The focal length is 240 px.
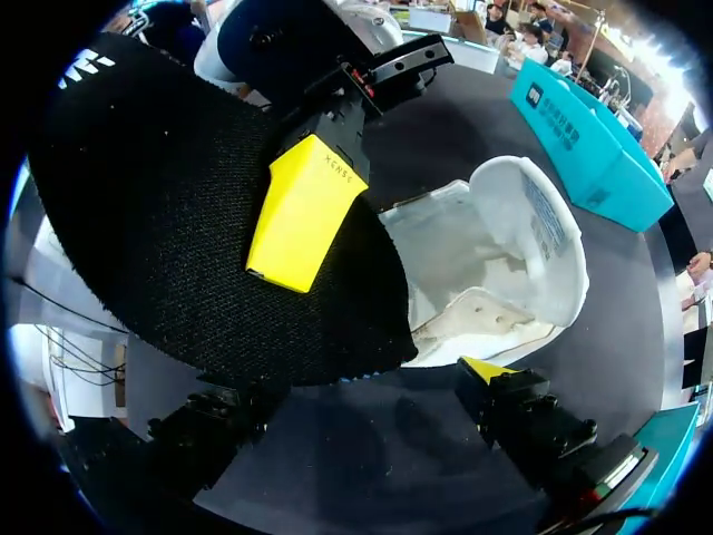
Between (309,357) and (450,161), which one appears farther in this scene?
(450,161)

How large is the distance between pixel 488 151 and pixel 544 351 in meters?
0.292

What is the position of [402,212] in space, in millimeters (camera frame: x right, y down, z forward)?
(17, -35, 129)

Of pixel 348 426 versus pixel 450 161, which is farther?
pixel 450 161

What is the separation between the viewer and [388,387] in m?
0.181

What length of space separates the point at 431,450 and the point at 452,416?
0.037 meters

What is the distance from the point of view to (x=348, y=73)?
2.96 inches

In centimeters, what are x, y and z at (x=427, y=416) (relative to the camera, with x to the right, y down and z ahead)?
(4.7, 12.2, 17.1)

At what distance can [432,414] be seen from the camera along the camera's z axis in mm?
171

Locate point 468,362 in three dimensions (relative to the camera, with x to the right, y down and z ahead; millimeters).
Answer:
(41, 38, 90)

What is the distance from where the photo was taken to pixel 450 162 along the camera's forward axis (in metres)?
0.279

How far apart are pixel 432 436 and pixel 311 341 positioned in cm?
16.9

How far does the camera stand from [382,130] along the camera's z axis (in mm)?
303

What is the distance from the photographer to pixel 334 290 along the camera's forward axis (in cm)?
7.6

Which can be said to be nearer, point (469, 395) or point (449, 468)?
point (469, 395)

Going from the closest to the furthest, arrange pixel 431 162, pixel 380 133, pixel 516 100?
pixel 431 162 < pixel 380 133 < pixel 516 100

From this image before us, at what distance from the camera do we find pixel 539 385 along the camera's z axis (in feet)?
0.196

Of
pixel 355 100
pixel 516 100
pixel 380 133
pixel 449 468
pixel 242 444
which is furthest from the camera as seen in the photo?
pixel 516 100

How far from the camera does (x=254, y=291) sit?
5.6 centimetres

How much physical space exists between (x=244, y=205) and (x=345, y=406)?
176 millimetres

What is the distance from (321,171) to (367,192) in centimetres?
20.5

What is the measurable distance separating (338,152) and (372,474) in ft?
0.748

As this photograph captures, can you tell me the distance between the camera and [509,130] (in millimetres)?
326
